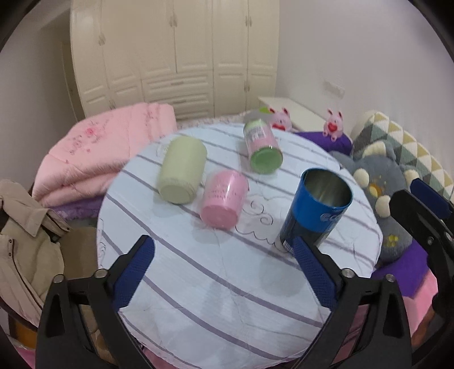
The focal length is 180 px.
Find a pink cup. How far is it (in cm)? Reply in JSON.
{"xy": [223, 203], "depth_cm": 22.5}
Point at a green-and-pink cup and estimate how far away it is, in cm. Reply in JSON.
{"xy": [262, 146], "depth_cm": 31.2}
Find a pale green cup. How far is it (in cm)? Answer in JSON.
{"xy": [181, 171], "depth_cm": 26.5}
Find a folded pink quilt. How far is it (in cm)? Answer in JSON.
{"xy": [96, 153], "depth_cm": 69.5}
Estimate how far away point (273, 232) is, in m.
0.249
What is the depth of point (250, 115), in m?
1.348
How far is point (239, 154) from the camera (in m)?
0.395
